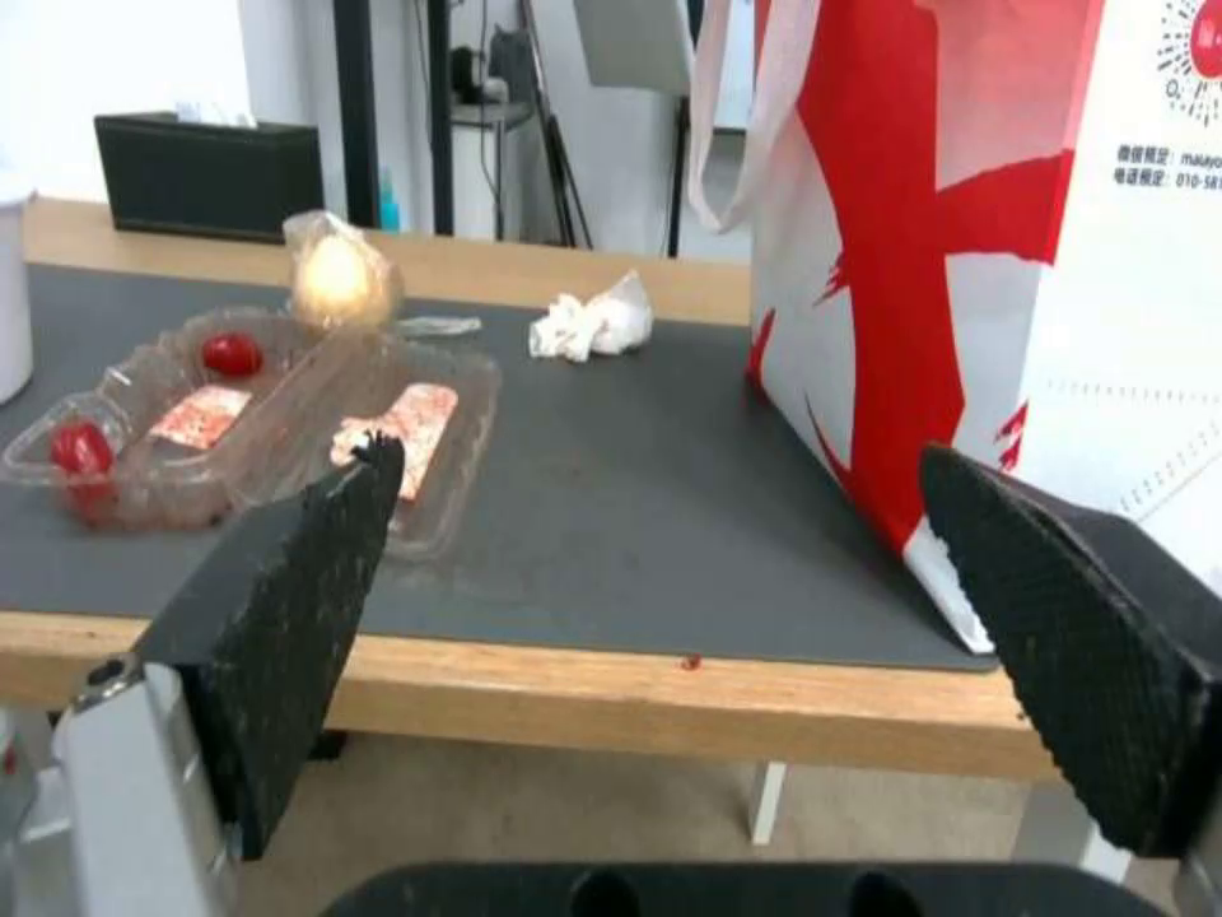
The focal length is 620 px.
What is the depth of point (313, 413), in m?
0.415
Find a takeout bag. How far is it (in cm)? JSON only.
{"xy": [994, 256], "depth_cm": 24.3}
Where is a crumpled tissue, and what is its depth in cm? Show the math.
Pixel: (591, 322)
Endpoints: (529, 343), (650, 304)
Apparent span = √((650 - 529)² + (343 - 304)²) = 127 px
True span ≈ 11.5 cm
Distance = focal length · true span / apparent span = 620 · 11.5 / 127 = 56.1 cm
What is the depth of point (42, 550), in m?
0.294
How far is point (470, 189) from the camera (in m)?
1.840
